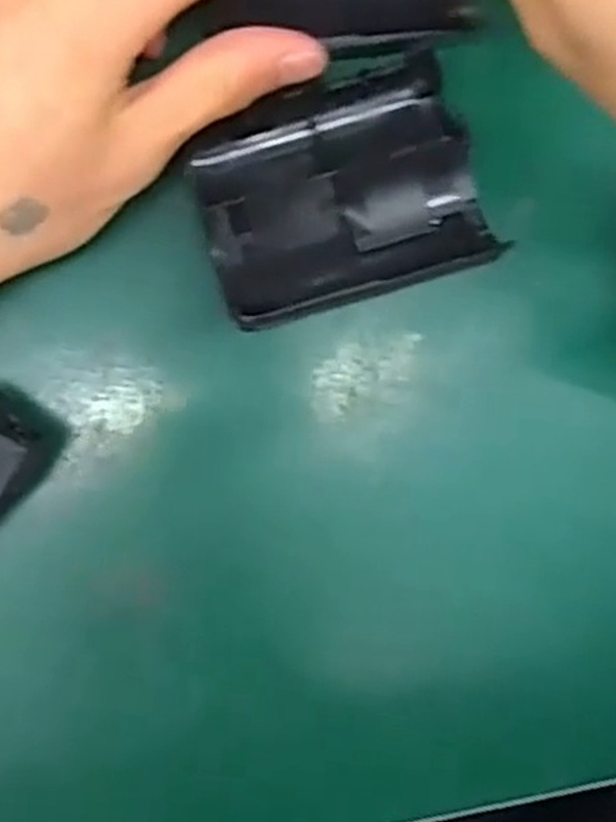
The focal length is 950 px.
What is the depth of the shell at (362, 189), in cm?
27.2
